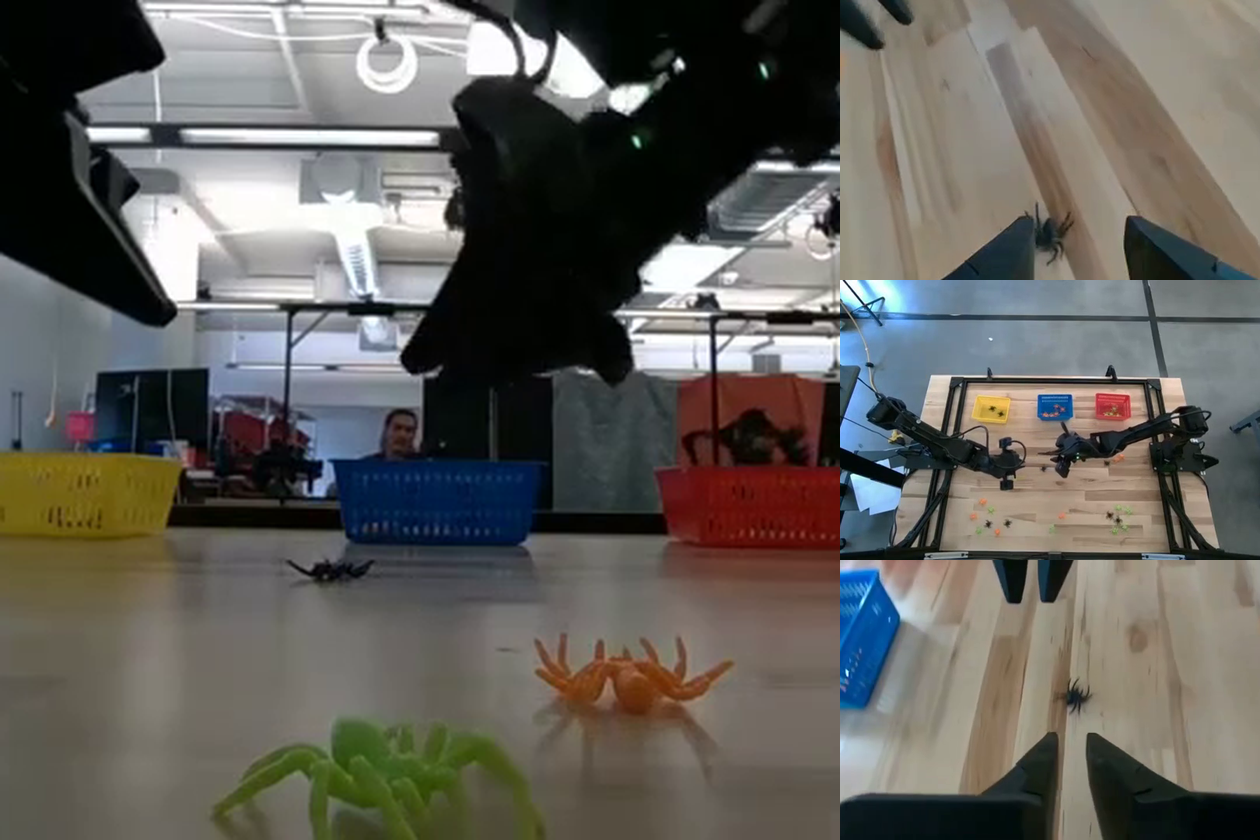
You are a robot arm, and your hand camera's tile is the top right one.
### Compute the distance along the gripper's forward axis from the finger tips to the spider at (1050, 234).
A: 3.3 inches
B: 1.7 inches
A

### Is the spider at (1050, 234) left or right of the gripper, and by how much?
0.4 inches left

